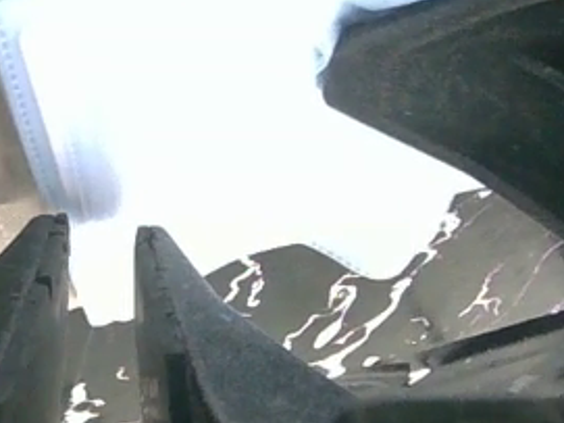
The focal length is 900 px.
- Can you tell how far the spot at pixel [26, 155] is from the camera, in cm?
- 14.6 centimetres
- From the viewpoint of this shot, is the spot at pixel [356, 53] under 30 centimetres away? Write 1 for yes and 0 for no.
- 1
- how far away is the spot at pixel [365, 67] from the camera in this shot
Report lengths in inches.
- 5.9 inches
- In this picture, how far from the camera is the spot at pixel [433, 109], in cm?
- 14.8 centimetres
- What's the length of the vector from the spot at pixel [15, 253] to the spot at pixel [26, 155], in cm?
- 2.9 centimetres
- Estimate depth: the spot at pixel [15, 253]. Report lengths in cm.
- 12.2 centimetres
